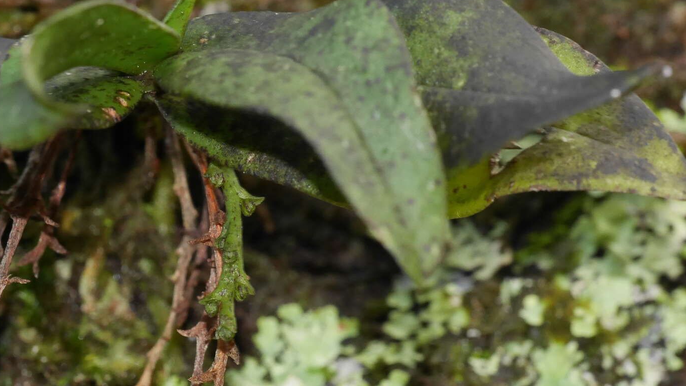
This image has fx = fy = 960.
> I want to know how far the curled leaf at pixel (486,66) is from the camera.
around 97 millimetres
